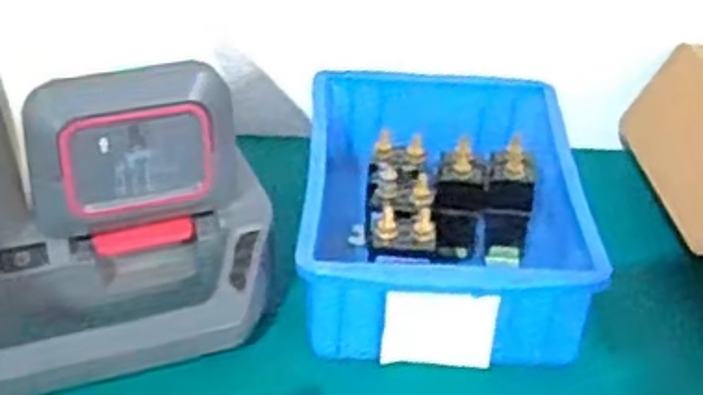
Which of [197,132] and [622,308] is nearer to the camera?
[197,132]

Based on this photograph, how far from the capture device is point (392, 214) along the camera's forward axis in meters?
0.590

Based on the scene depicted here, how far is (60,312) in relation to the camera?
582 millimetres

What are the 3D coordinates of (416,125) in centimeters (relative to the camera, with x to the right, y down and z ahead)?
(4.8, -5.4, 76.6)

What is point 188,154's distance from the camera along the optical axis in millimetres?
571

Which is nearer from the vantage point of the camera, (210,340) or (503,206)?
(210,340)

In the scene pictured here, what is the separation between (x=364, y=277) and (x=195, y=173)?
11.0 centimetres

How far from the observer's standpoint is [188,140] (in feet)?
1.860

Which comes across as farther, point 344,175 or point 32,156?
point 344,175

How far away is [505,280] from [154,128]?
212 millimetres

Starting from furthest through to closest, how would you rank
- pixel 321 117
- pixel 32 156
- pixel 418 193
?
pixel 321 117 → pixel 418 193 → pixel 32 156

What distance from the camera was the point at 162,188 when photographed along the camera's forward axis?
57.5 centimetres

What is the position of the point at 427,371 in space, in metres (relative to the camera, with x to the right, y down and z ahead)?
(0.045, 0.102, 0.607)

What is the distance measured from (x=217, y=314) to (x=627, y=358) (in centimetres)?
24.1

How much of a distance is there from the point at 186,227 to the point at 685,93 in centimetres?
37.7

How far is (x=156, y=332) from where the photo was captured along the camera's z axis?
586 mm

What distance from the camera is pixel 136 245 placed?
0.598 meters

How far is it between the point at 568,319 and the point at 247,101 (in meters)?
0.337

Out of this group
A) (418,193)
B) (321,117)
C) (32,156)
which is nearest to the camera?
(32,156)

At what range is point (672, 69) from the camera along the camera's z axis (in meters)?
0.775

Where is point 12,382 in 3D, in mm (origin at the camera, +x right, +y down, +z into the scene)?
(-181, 99, 562)

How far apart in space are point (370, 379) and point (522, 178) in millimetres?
161

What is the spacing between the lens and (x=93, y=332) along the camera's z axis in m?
0.578
